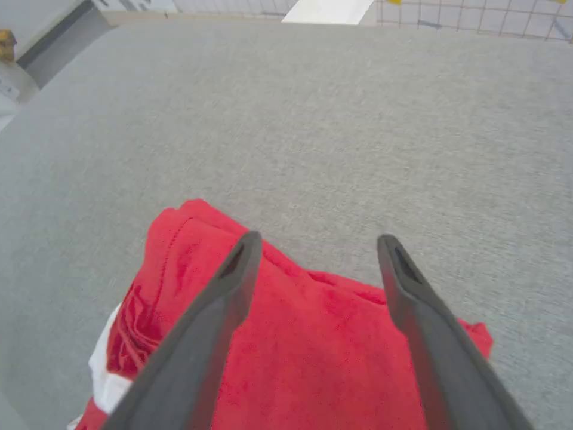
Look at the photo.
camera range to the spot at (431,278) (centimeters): 17.4
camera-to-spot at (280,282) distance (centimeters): 17.5
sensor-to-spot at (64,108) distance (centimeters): 40.4
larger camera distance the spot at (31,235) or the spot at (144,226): spot at (31,235)
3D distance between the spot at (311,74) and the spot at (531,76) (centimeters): 19.2
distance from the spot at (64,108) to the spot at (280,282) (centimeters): 41.2
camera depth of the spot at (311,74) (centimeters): 29.2
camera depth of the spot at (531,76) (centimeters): 22.7
